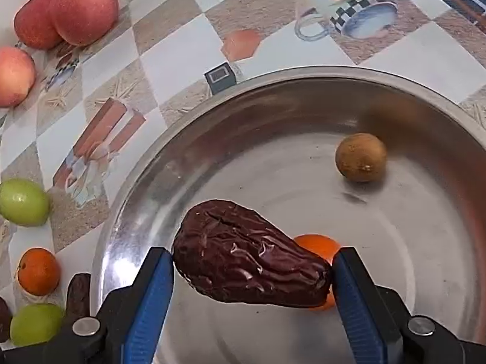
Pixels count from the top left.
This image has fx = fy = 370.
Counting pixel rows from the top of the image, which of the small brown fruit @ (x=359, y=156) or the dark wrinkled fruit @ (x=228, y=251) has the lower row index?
the small brown fruit
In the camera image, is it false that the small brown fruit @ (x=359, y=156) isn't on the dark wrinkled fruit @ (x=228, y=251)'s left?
no
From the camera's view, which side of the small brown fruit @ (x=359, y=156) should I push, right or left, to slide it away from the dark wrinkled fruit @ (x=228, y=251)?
left
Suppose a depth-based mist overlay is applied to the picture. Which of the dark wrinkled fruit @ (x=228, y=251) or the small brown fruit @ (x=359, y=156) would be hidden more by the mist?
the small brown fruit
